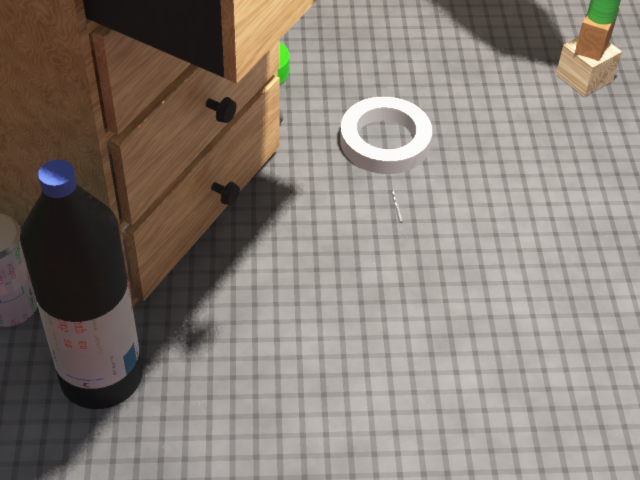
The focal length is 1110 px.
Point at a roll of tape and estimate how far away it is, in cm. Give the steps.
Pixel: (379, 156)
Edge pixels: (340, 135), (431, 135)
Apparent size = 431 - 340 = 91 px
Real size ≈ 11.4 cm
Depth = focal length * real size / apparent size = 1110 * 11.4 / 91 = 139.1 cm
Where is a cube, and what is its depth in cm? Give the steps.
Pixel: (587, 68)
Edge pixels: (560, 59), (614, 74)
Apparent size = sqrt((614 - 560)^2 + (74 - 59)^2) = 56 px
Real size ≈ 7.5 cm
Depth = focal length * real size / apparent size = 1110 * 7.5 / 56 = 148.7 cm
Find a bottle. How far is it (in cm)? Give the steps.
Pixel: (82, 290)
Edge pixels: (35, 295), (125, 272)
Apparent size = sqrt((125 - 35)^2 + (295 - 272)^2) = 93 px
Real size ≈ 8.4 cm
Depth = focal length * real size / apparent size = 1110 * 8.4 / 93 = 100.3 cm
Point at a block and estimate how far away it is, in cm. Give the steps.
Pixel: (593, 38)
Edge pixels: (580, 32), (609, 40)
Apparent size = sqrt((609 - 580)^2 + (40 - 32)^2) = 30 px
Real size ≈ 3.8 cm
Depth = focal length * real size / apparent size = 1110 * 3.8 / 30 = 140.6 cm
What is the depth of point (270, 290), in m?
1.262
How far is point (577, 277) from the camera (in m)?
1.287
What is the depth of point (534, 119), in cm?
145.4
